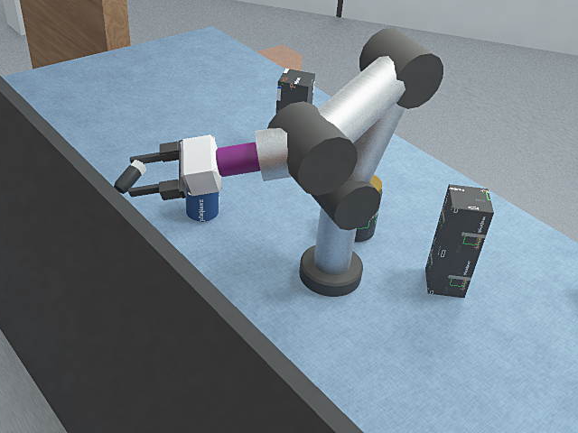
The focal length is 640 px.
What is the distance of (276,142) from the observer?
0.837 meters

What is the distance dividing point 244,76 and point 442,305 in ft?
3.160

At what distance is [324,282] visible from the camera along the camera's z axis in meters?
1.151

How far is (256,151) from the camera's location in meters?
0.851

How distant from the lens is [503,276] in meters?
1.248

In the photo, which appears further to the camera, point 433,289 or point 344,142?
point 433,289

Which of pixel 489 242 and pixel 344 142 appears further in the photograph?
pixel 489 242

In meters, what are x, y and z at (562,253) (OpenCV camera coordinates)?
(0.564, 0.077, 1.315)

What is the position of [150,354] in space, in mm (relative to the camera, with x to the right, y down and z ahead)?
(-194, 194, 900)

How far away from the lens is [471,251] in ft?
3.677

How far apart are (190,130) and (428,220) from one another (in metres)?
0.626

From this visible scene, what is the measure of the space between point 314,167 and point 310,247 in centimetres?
41.8

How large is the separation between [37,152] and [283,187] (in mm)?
591

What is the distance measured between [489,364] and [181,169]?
616 millimetres

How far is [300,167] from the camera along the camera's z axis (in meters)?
0.812

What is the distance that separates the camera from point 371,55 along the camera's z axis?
38.30 inches

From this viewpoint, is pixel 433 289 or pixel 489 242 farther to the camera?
pixel 489 242

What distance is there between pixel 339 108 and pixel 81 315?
59.0 cm

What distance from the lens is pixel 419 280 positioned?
1.221 metres

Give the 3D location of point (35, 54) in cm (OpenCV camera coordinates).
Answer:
(-95.6, -61.2, 242.9)

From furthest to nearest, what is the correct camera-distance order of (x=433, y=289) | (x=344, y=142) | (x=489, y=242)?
(x=489, y=242)
(x=433, y=289)
(x=344, y=142)

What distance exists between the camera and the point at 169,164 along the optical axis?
1.464m

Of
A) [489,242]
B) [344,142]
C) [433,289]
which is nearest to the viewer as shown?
[344,142]
